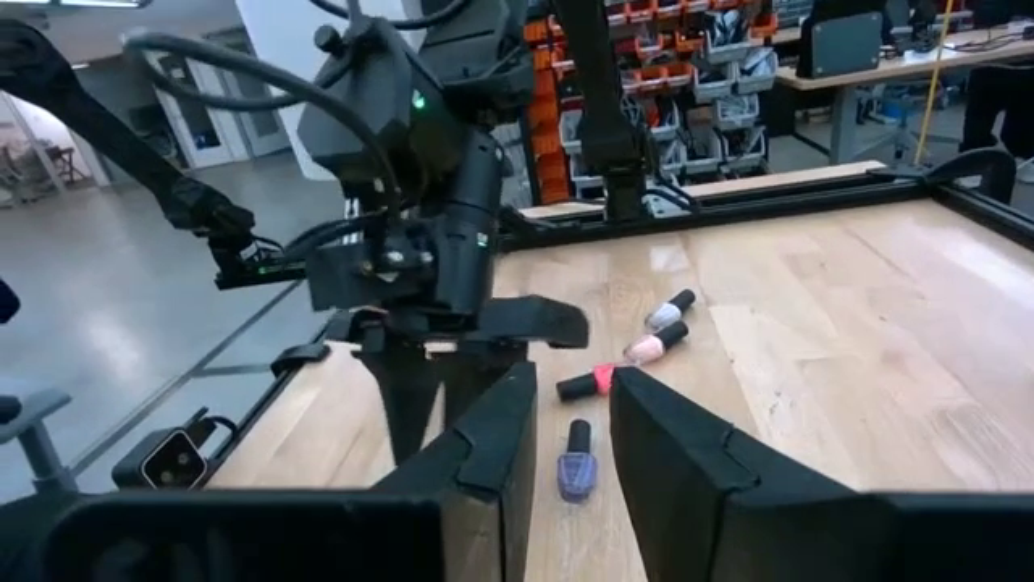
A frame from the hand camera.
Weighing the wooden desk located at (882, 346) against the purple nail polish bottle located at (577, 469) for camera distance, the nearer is the purple nail polish bottle.
